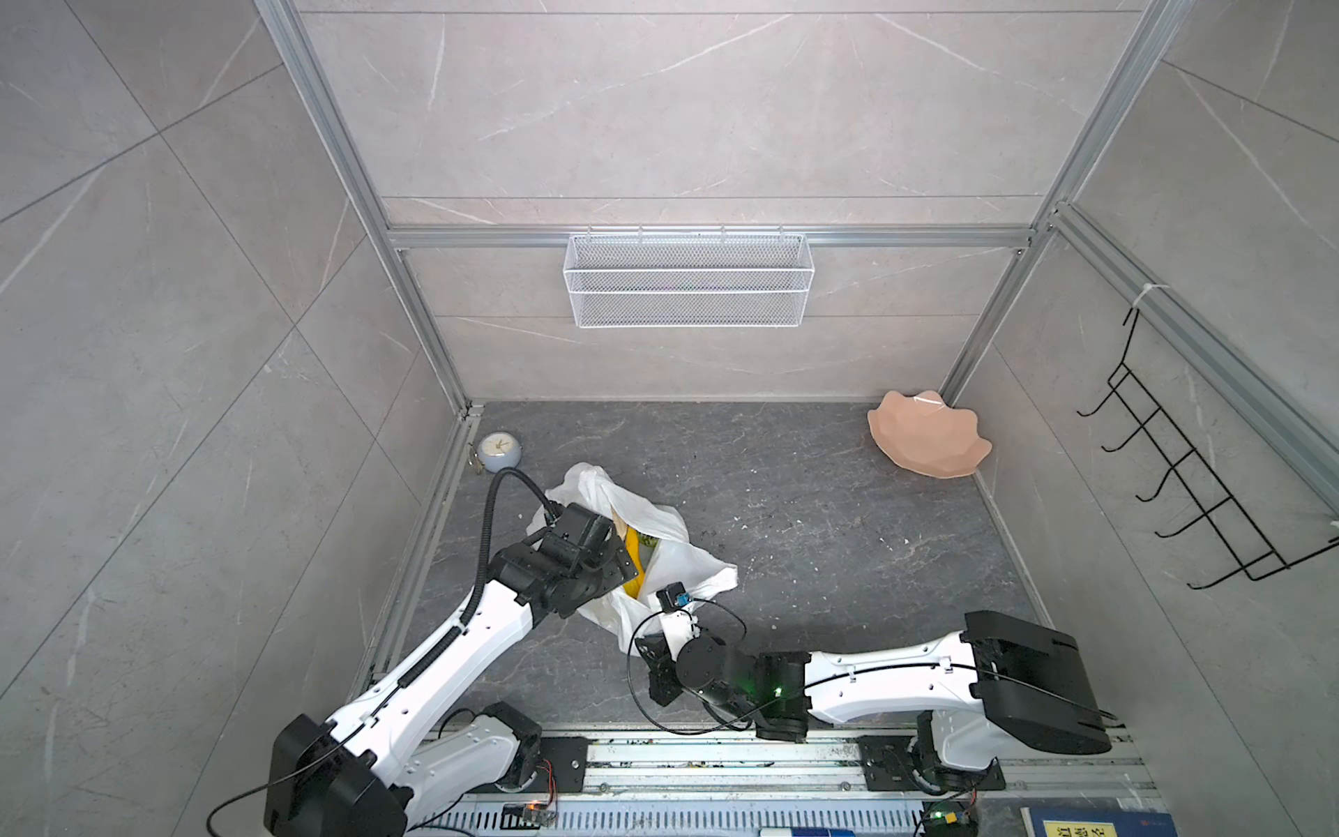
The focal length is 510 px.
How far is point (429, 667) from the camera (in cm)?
45.4
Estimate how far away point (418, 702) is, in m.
0.43
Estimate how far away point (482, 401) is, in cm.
124.0
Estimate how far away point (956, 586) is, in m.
0.93
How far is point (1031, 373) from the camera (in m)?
0.98
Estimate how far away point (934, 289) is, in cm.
103.7
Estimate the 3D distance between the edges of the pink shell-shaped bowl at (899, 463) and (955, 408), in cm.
20.1
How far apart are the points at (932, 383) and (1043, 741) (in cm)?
94.1
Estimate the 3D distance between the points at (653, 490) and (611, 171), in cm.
59.8
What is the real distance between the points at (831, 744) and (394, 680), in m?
0.63
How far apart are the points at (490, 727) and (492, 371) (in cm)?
79.9
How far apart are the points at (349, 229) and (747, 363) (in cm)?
80.5
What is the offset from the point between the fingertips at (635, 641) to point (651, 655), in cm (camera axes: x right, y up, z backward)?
2.5, -1.2, 2.2
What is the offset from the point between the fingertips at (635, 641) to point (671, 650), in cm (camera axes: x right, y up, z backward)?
5.4, 1.8, 7.6
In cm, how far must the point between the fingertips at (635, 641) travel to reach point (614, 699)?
14.3
